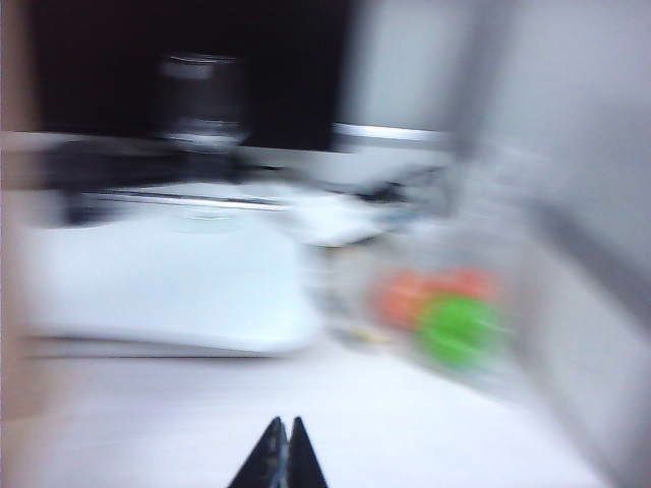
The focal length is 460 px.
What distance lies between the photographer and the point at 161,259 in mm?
556

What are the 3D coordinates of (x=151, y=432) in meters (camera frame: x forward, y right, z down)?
(0.400, -0.155, 0.163)

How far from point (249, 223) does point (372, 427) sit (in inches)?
13.81

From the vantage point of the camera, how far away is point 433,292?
51.2 cm

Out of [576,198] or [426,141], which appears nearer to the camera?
[576,198]

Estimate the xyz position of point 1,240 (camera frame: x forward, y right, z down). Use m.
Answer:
(0.321, -0.228, -0.001)

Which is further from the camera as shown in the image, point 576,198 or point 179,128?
point 179,128

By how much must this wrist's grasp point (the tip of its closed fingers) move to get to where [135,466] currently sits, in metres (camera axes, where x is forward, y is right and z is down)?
(0.274, -0.147, 0.141)

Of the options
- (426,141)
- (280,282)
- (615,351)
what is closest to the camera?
(615,351)

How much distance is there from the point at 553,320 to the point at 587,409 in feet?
0.315

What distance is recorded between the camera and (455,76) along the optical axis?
830mm

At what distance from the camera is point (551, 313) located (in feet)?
1.639

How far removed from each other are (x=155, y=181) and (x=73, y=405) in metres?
0.407

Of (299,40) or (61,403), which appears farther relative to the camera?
(299,40)

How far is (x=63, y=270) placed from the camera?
0.516 metres

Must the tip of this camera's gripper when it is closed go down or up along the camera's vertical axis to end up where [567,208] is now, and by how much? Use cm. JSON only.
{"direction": "up", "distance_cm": 7.3}

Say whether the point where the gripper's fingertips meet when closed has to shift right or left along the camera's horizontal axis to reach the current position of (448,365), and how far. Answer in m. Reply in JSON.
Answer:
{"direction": "right", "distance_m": 0.132}

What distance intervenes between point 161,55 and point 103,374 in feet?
1.438

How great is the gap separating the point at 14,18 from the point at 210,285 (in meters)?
0.465

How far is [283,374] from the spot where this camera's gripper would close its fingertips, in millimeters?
395

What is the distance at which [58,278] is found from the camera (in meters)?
0.503

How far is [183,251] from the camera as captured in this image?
1.899ft

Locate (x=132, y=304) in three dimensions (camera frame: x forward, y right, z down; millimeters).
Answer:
(473, -202, 63)

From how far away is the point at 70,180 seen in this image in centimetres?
59.3

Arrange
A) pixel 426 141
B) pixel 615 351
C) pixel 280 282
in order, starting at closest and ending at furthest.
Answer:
pixel 615 351, pixel 280 282, pixel 426 141

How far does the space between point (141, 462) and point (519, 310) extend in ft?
1.436

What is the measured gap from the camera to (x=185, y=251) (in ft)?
1.901
